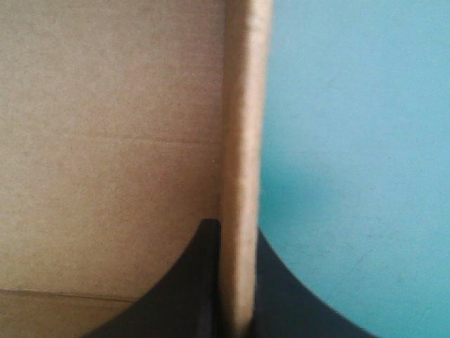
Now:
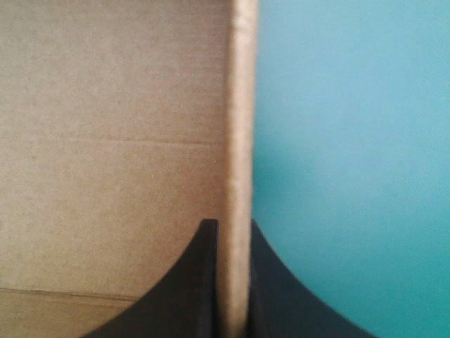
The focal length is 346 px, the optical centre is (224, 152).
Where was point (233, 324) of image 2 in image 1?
moved
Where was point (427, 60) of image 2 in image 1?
out of view
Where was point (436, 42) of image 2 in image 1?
out of view
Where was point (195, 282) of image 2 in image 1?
on the gripper
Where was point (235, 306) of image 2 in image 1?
moved
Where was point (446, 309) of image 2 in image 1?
out of view
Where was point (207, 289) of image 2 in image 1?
on the gripper
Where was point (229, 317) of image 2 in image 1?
moved
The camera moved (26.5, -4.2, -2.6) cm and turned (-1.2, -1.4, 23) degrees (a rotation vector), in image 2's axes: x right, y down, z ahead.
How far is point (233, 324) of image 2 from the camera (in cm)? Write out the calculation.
Match in image 1: it moved, so can't triangulate
Depth ~ 7.3 cm
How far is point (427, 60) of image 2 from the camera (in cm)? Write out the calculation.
Match in image 1: out of view, so can't triangulate
Depth ~ 18.7 cm
